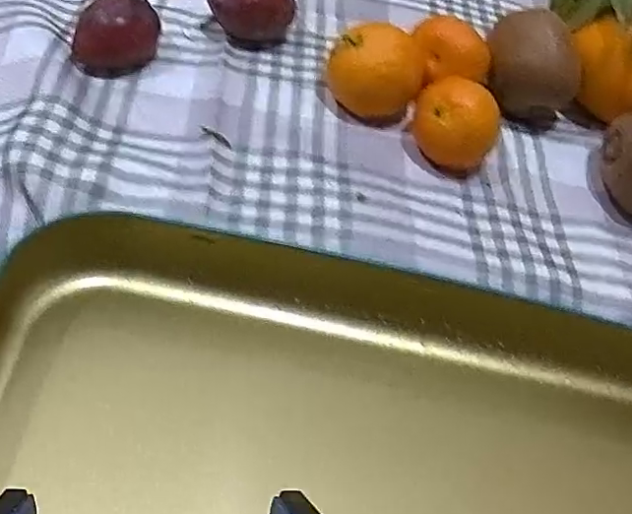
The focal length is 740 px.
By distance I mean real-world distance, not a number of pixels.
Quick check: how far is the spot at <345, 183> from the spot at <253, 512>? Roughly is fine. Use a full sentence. Measured in 3D, the distance from the spot at <345, 183> to the spot at <253, 512> is 5 inches.
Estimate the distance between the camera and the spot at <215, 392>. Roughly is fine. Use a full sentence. From the look of it, the spot at <215, 392> is 10 inches from the camera.
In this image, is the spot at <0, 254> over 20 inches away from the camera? no
